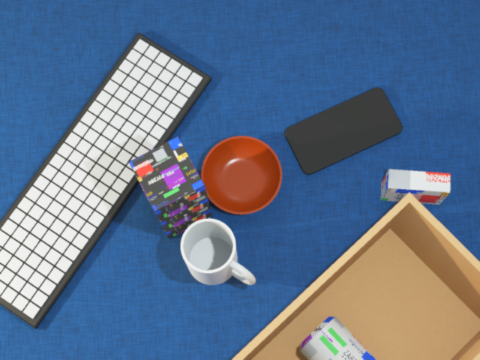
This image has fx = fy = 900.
Q1. Where along the depth axis is the mug at (212, 253), counting from the camera?
A1. about 126 cm

Q2. From the camera, how far is the phone at (343, 130)?
A2. about 129 cm

Q3. How far away from the viewer does the bowl at (241, 175) sit?
A3. about 128 cm

Q4. In three-dimensional space, how far apart are the phone at (343, 130) and the spot at pixel (68, 21)?
A4. about 44 cm

